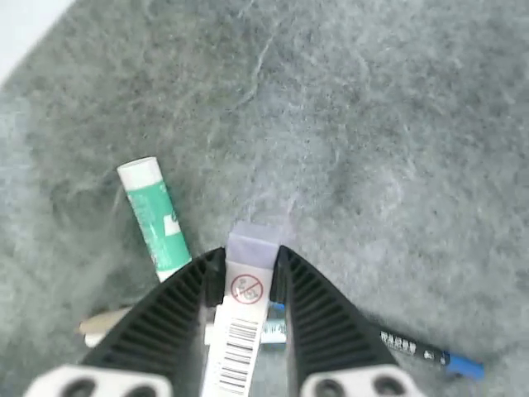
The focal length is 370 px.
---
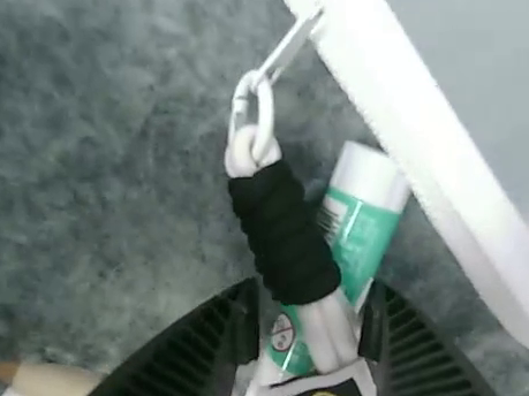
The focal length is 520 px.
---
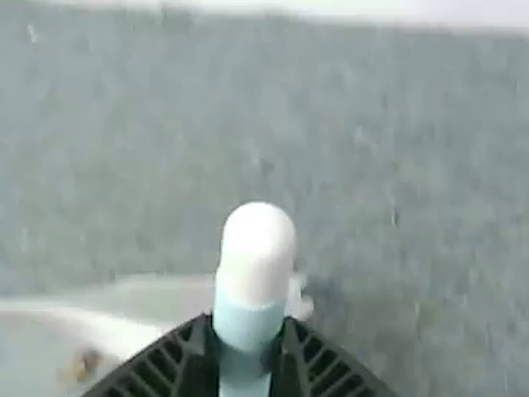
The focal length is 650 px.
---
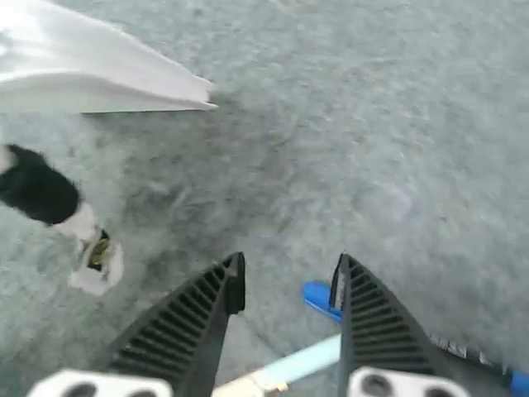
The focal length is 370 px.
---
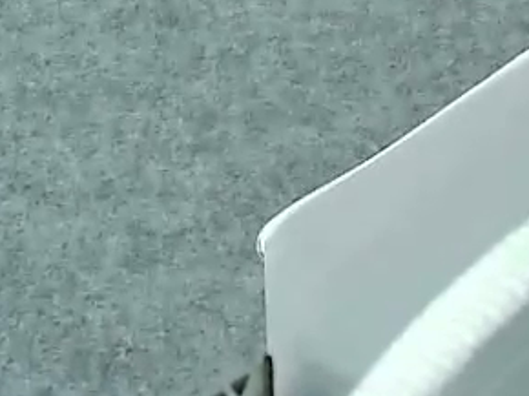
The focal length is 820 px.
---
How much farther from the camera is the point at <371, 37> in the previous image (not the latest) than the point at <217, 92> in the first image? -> 4 in
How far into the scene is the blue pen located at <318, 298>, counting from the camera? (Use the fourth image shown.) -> 9 in
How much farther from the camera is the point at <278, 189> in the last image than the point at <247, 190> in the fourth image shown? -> 3 in
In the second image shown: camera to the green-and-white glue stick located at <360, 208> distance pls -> 5 in
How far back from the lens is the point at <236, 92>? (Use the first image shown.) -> 7 in
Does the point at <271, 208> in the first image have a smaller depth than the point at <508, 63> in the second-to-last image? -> Yes
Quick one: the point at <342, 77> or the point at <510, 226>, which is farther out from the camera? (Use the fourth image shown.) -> The point at <342, 77>
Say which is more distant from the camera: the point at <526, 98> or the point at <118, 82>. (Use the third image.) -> The point at <118, 82>
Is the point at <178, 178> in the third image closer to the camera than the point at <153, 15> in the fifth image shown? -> No
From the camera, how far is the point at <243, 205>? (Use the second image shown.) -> 5 in
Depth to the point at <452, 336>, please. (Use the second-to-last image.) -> 8 in
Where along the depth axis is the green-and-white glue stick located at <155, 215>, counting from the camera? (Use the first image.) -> 8 in
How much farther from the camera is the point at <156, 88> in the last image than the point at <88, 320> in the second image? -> 8 in
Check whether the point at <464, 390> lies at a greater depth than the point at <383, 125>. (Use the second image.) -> No
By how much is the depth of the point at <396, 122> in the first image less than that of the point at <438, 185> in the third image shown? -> 10 in
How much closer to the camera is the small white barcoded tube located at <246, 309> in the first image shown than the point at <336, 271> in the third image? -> 12 in
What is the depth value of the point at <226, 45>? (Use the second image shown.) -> 5 in
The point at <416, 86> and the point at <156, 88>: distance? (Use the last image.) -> 4 in
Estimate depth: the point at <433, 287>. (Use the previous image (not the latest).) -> 8 in
